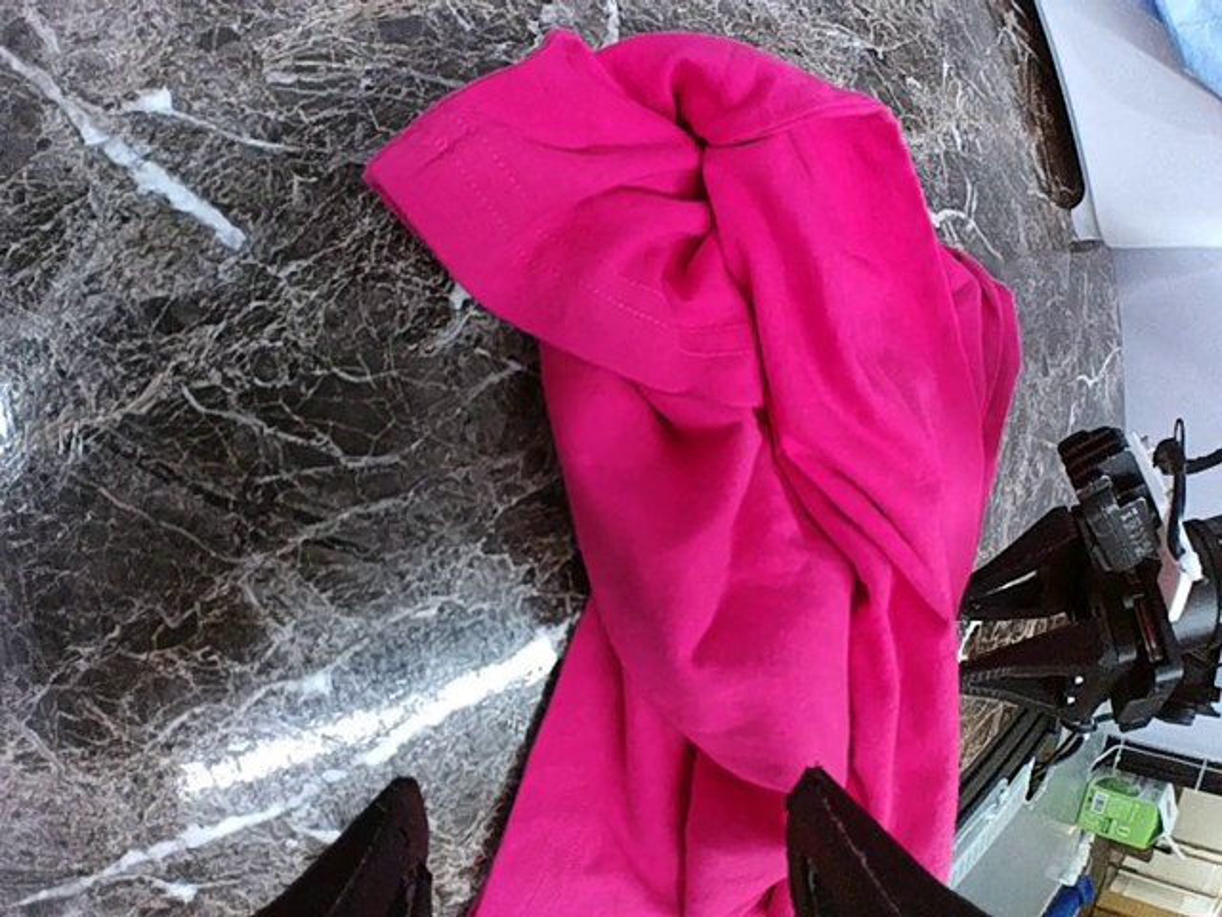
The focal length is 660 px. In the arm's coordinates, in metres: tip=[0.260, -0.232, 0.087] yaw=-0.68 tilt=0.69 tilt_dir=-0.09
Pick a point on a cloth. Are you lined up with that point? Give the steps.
Cloth: at (778, 373)
Going straight down, the gripper lands at: (437, 667)
Offset right in the image ≈ 0.083 m
Offset up in the image ≈ 0.072 m
Image right, in the arm's axes = (cos(yaw), sin(yaw)) = (cos(-0.68), sin(-0.68)) = (0.778, -0.629)
Image up, in the arm's axes = (-sin(yaw), cos(yaw)) = (0.629, 0.778)
Move = offset right · image right + offset up · image up = 0.083 · (0.778, -0.629) + 0.072 · (0.629, 0.778) = (0.110, 0.004) m
Goal = tip + move = (0.260, -0.232) + (0.110, 0.004) = (0.370, -0.228) m
Length of the move = √(0.110² + 0.004²) = 0.110 m
Lined up (within 0.02 m)? 0.110 ≥ 0.02, so no
